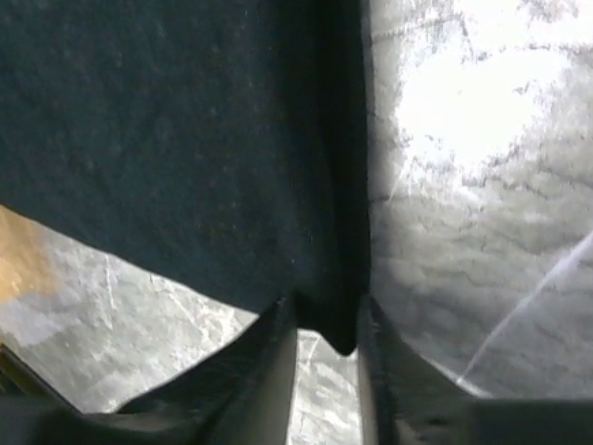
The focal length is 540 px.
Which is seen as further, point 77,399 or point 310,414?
point 77,399

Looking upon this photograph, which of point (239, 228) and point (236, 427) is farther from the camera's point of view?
point (239, 228)

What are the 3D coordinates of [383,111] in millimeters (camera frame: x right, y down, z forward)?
(20, -25, 120)

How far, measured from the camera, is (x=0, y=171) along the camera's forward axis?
26.5 centimetres

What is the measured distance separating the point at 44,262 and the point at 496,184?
0.285 meters

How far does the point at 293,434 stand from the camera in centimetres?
20.7

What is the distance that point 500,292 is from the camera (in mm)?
117

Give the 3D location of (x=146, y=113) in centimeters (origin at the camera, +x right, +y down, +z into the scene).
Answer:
(-4.4, -3.2, 16.2)

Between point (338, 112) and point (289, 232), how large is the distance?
0.114 ft

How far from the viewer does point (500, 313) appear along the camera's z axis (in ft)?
0.392

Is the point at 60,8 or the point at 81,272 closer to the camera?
the point at 60,8

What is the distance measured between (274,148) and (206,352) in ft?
0.416

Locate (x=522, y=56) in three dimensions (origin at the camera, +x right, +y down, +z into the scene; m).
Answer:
(0.041, -0.030, 0.095)

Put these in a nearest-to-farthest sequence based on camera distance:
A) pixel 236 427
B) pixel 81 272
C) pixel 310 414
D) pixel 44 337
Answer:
pixel 236 427, pixel 310 414, pixel 81 272, pixel 44 337

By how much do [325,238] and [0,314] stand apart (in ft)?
1.325

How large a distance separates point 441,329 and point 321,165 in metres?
0.052

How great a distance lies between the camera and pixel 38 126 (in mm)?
216

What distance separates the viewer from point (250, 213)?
0.148 meters

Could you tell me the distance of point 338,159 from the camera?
127mm

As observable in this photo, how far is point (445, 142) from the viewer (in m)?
0.112

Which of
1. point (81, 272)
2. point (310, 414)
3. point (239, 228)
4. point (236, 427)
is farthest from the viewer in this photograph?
point (81, 272)

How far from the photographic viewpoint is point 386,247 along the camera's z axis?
13.6 cm

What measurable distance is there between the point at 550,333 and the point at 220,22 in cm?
10.2
